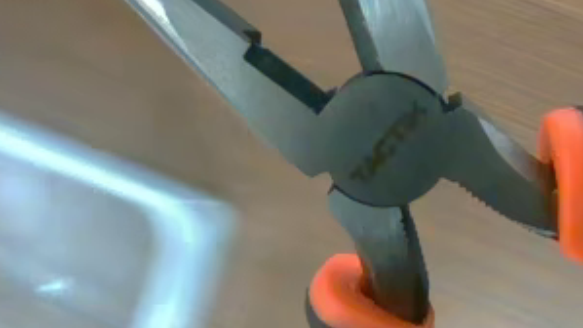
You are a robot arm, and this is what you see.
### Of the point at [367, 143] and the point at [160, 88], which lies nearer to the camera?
point at [367, 143]

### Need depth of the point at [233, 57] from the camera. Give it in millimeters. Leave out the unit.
77

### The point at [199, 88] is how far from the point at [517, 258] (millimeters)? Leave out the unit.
198

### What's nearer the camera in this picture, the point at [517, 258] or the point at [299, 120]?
point at [299, 120]

